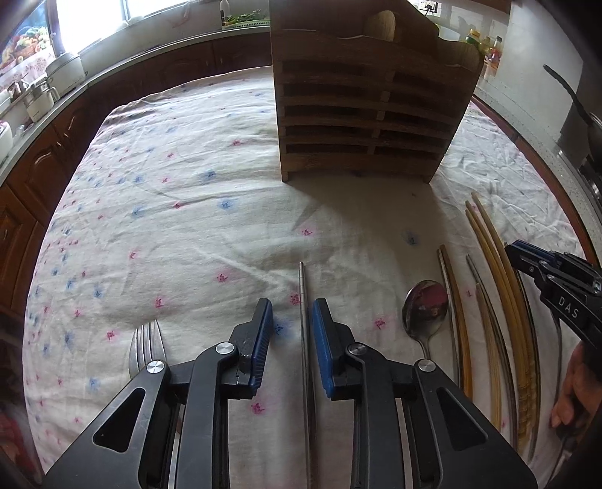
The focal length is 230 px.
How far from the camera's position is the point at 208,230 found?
15.3 cm

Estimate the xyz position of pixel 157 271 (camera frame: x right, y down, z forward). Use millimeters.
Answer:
(-88, 16, 137)

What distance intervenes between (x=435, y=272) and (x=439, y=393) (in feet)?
0.333

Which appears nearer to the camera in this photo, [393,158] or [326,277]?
[326,277]

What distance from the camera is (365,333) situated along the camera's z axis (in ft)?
0.387

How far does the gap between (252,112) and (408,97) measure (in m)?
0.184

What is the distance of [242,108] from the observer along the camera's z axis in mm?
251

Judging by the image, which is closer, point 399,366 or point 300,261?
point 399,366

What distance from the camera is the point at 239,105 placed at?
258 mm

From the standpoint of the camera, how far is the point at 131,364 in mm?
103

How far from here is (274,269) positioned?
13.8cm

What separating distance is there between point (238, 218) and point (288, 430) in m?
0.136

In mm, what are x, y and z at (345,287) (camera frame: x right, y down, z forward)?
(33, 24, 132)

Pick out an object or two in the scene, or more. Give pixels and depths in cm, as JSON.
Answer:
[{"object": "steel chopstick", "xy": [302, 286], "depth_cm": 13.2}, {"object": "spoon", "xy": [425, 306], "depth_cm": 10.9}, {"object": "slatted wooden utensil holder", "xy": [370, 109], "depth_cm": 12.7}, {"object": "fork", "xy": [147, 347], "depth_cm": 10.8}]

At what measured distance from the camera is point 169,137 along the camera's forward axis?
224mm

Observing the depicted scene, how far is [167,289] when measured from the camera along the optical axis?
130mm

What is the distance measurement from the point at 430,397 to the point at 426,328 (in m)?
0.070

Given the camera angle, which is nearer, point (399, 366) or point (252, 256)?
point (399, 366)
